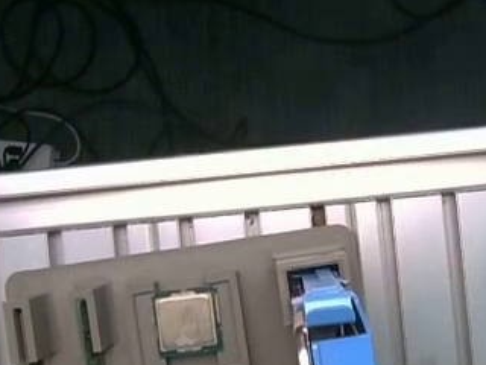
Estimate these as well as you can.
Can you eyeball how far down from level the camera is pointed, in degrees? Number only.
85

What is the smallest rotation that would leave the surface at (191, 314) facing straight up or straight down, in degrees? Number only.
3

